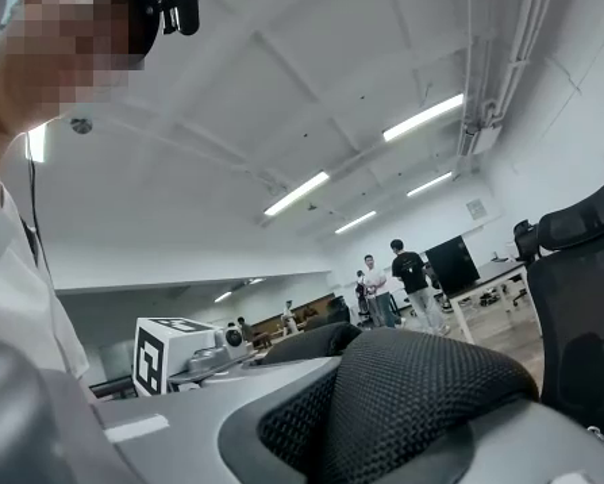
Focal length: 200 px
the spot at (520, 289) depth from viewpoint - 194cm.
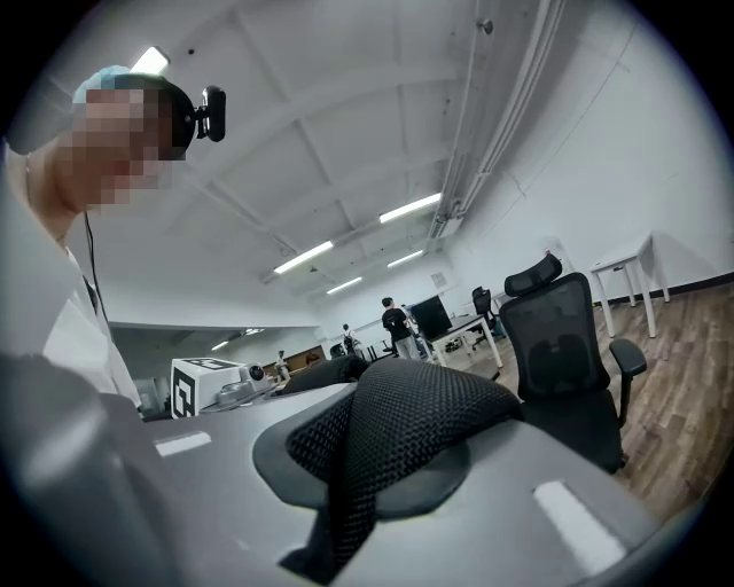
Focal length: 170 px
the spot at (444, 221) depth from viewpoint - 407cm.
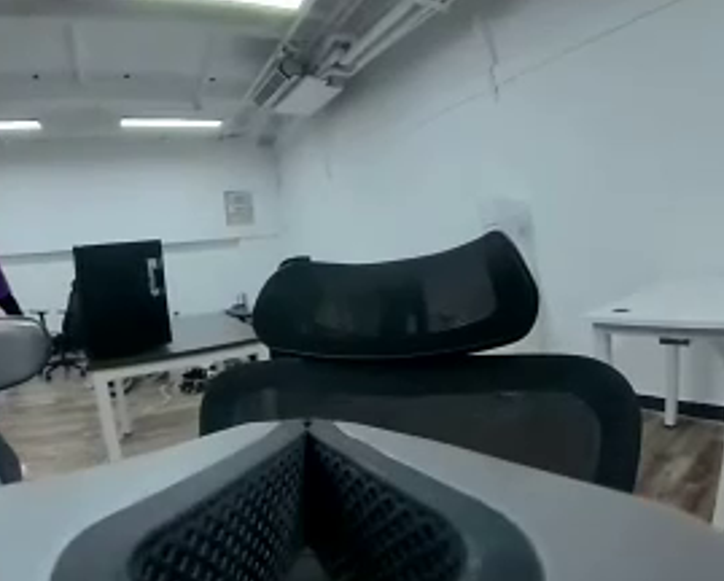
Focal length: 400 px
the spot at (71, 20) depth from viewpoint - 240cm.
